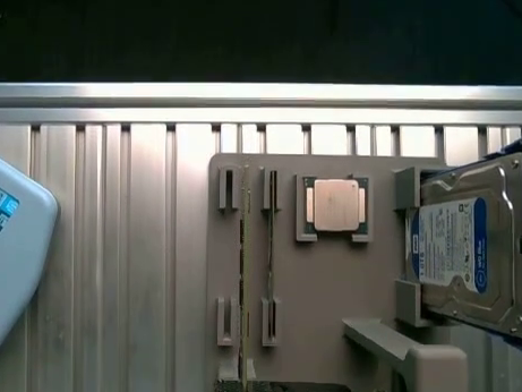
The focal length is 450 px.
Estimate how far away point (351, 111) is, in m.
0.397
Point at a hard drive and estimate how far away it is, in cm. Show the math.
Pixel: (485, 229)
Endpoints: (483, 327), (489, 158)
Size in pixels = sqrt((489 - 483)^2 + (327 - 158)^2) = 169 px
Real size: about 10.2 cm
Distance from the camera = focal length * real size / size in pixels = 450 * 10.2 / 169 = 27.2 cm
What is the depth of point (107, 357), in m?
0.381
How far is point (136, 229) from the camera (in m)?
0.388
